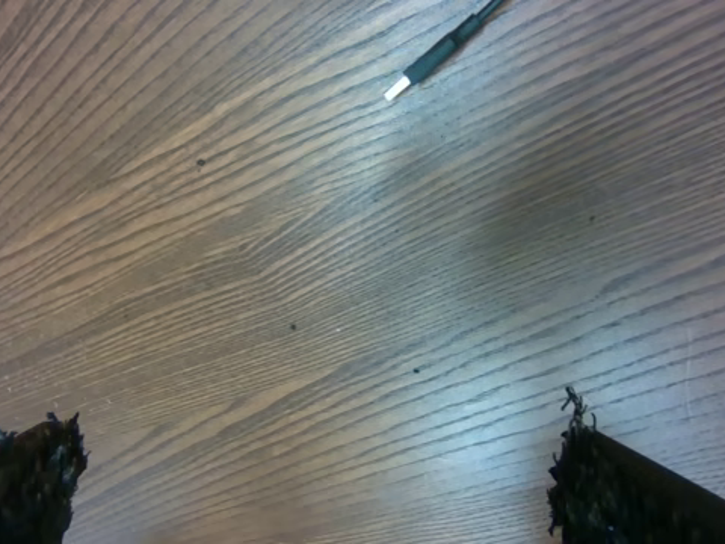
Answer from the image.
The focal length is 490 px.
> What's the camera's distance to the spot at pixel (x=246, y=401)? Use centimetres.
32.0 centimetres
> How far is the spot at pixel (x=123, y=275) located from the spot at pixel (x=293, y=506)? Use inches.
7.8 inches
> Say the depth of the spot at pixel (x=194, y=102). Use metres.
0.259 metres
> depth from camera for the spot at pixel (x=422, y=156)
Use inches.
9.6 inches
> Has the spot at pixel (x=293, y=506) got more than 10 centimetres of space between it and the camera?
Yes
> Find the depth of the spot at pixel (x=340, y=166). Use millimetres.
254 millimetres
